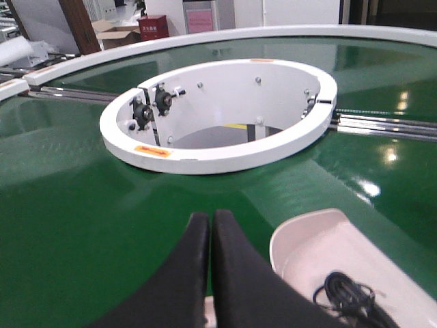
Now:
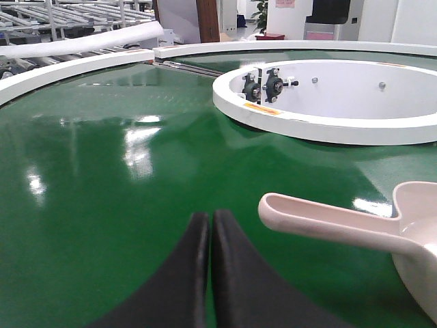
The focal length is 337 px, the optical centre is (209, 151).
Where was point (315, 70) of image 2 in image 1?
[198, 75]
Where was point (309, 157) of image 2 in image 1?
[204, 195]
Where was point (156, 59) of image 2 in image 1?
[31, 87]
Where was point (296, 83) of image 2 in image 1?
[183, 91]
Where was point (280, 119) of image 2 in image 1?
[171, 161]
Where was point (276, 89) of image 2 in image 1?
[166, 104]
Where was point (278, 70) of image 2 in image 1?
[163, 84]
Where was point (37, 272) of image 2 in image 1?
out of view
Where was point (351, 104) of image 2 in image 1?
[237, 101]
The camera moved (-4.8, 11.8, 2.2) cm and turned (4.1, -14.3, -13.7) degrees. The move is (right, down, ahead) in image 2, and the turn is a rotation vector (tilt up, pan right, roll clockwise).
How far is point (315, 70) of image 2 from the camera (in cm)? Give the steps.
Match in image 1: (198, 75)
Lens distortion: small
Corrected for the turn = (198, 75) rotated by (-4.1, 14.3, 13.7) degrees = (298, 108)
Parallax in y = 108 - 70 = 38 px
Pixels from centre = 108 - 151 = -43 px
Depth = (focal length * move down - pixels from centre * move ahead) / parallax = (337 * 11.8 - (-43) * 2.2) / 38 = (3976.6 - (-94.6)) / 38 = 4071.2 / 38 = 107.1 cm
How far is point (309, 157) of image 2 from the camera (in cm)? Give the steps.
Match in image 1: (204, 195)
Lens distortion: small
Corrected for the turn = (204, 195) rotated by (-4.1, 14.3, 13.7) degrees = (275, 229)
Parallax in y = 229 - 157 = 72 px
Pixels from centre = 229 - 151 = 78 px
Depth = (focal length * move down - pixels from centre * move ahead) / parallax = (337 * 11.8 - 78 * 2.2) / 72 = (3976.6 - 171.6) / 72 = 3805 / 72 = 52.8 cm
